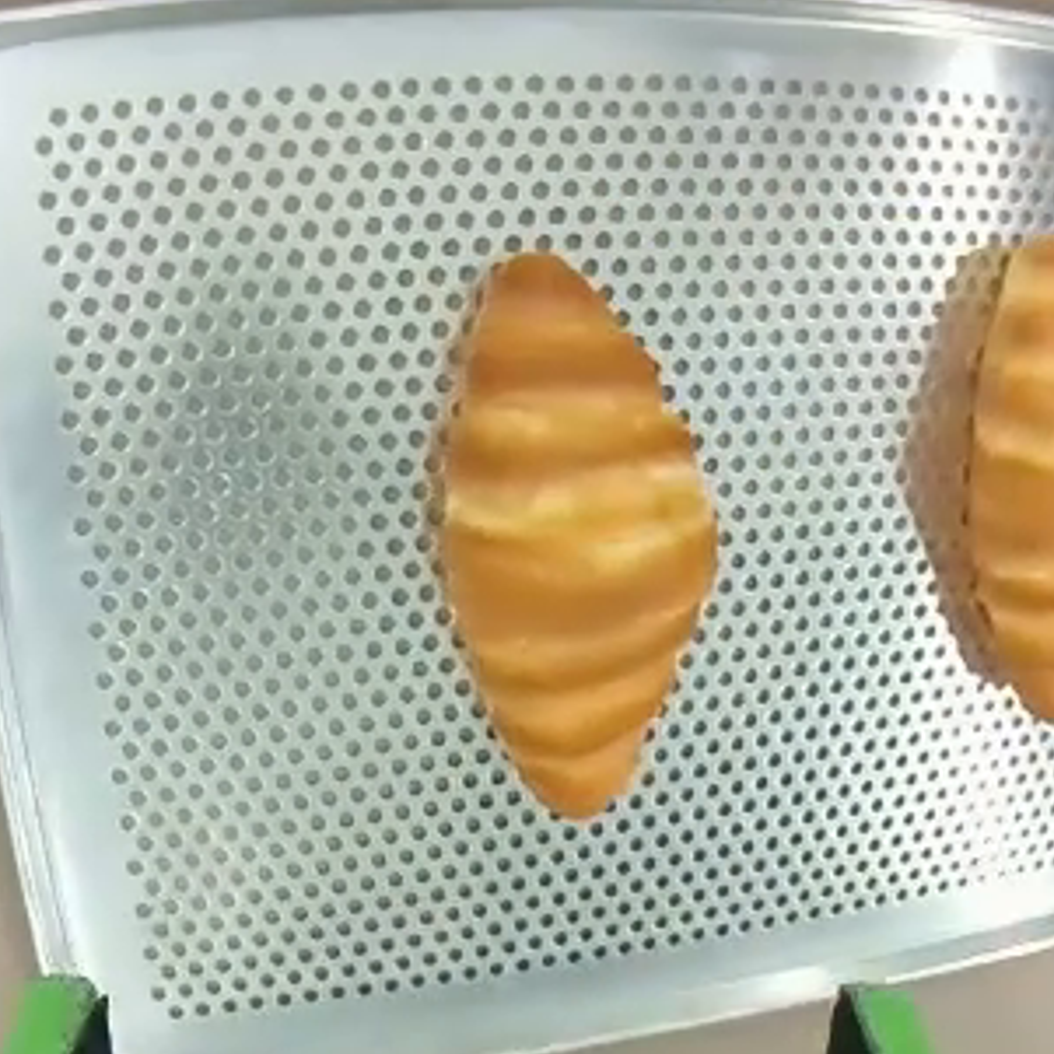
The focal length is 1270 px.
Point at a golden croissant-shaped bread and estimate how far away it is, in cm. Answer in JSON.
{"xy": [579, 512], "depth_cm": 29.5}
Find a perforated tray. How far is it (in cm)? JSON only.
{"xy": [222, 208], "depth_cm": 30.3}
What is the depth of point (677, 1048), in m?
0.404
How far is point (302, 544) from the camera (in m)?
0.330
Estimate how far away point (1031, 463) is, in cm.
32.4
